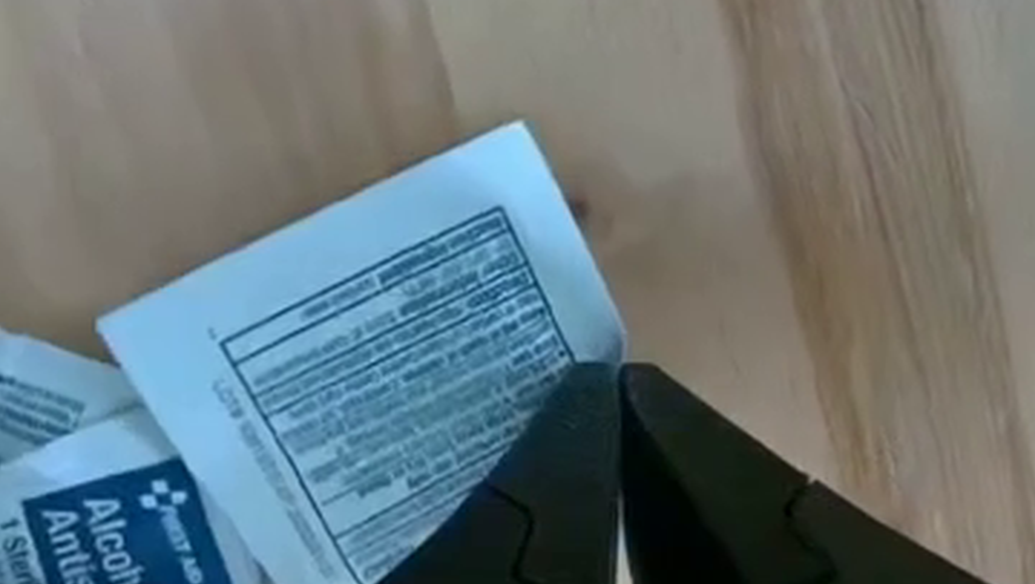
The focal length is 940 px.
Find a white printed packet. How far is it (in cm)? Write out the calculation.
Pixel: (352, 358)
Edges: (200, 472), (596, 273)
Size in the image = sqrt((596 - 200)^2 + (472 - 273)^2) = 443 px
Physical size ≈ 5.0 cm
Distance = focal length * physical size / size in the image = 940 * 5.0 / 443 = 10.6 cm
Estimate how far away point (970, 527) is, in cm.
12.2
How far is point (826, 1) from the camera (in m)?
0.108
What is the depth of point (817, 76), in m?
0.110
